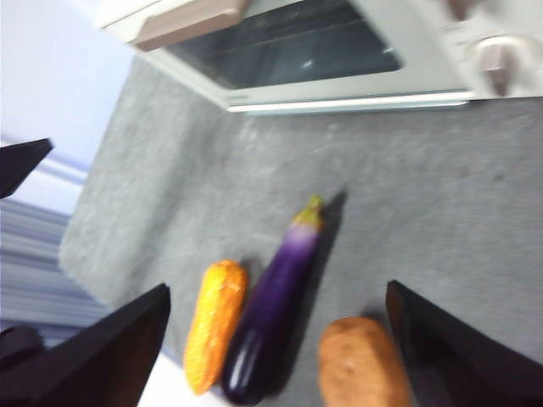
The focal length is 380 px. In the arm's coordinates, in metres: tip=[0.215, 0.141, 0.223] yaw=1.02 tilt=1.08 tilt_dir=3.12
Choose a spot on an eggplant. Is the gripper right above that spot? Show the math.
Eggplant: at (273, 318)
Where the gripper would land: (485, 355)
Gap right in the image ≈ -0.153 m
Gap up in the image ≈ 0.036 m
Image right, in the arm's axes = (cos(yaw), sin(yaw)) = (cos(1.02), sin(1.02)) = (0.523, 0.852)
Image up, in the arm's axes = (-sin(yaw), cos(yaw)) = (-0.852, 0.523)
Move = gap right × image right + gap up × image up = -0.153 × (0.523, 0.852) + 0.036 × (-0.852, 0.523) = (-0.111, -0.112) m
Target = tip + move = (0.215, 0.141) + (-0.111, -0.112) = (0.104, 0.029) m
Length of the move = √((-0.111)² + (-0.112)²) = 0.158 m
Lined up (within 0.02 m)? 0.158 ≥ 0.02, so no
